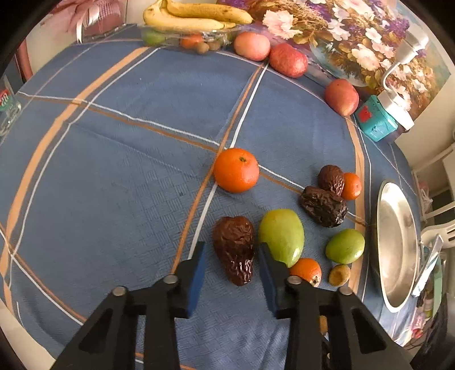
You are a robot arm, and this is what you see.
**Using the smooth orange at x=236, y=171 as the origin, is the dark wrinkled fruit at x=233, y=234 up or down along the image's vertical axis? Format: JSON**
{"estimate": "down"}

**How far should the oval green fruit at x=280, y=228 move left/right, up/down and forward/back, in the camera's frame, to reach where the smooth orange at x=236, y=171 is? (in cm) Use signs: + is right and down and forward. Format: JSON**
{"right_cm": -3.3, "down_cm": -4.3, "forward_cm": 0.9}

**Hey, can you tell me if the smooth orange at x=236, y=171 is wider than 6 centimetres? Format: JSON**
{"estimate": false}

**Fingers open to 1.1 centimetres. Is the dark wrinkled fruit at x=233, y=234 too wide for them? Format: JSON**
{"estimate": true}

